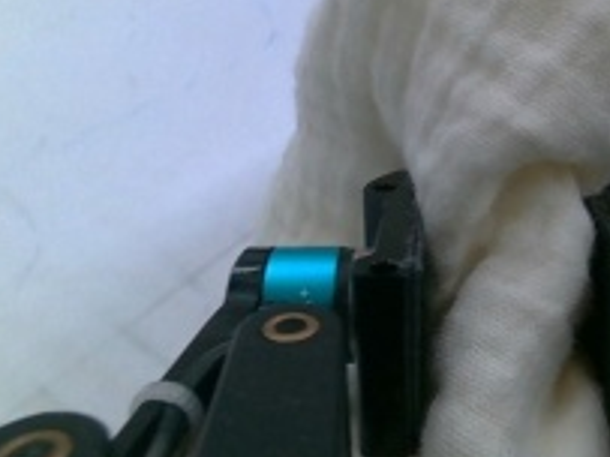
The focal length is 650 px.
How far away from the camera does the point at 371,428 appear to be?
7.9 centimetres

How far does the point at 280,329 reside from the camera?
7.4cm

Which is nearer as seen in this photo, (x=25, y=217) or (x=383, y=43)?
(x=383, y=43)

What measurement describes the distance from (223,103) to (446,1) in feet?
0.458

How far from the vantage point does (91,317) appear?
0.160 meters

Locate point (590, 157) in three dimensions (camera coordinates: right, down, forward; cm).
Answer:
(3.9, -1.0, 8.5)

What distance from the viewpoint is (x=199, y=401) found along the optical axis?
73mm

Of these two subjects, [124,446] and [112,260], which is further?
[112,260]

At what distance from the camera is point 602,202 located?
8.7cm

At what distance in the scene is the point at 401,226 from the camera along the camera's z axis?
0.277 feet

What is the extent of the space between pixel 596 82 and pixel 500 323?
0.111 ft

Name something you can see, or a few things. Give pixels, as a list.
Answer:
- cloth [575, 16]

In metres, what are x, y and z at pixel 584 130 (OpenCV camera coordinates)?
(0.037, -0.013, 0.081)

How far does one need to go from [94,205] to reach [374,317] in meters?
0.127

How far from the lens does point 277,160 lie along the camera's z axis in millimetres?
205

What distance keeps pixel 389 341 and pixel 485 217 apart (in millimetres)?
25

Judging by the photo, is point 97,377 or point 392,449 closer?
point 392,449

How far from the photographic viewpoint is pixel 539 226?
0.085m
